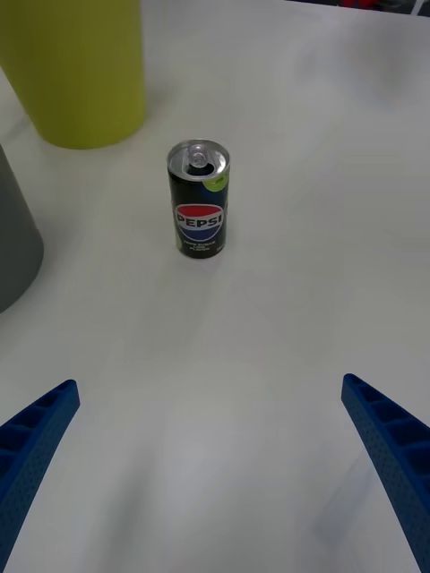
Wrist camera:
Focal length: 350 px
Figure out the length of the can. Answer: 11.3 cm
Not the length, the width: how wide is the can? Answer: 4.8 cm
